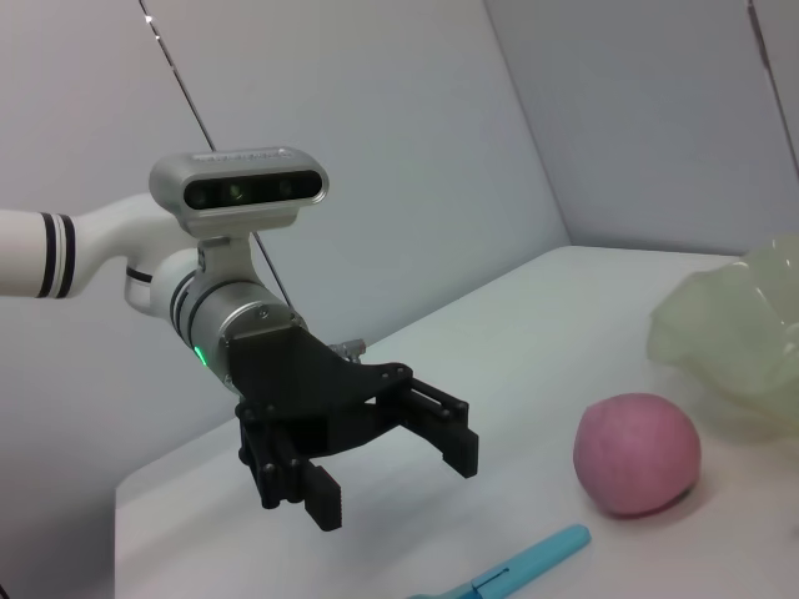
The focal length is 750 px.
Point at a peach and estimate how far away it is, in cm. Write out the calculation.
Position in the image: (637, 453)
Edge pixels: (573, 456), (700, 456)
Size in pixels = 700 - 573 = 127 px
Actual size ~ 6.4 cm
Depth = focal length * actual size / size in pixels = 750 * 6.4 / 127 = 37.8 cm
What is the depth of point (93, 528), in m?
0.81
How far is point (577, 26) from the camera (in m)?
0.76
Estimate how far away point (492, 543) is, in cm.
43.6
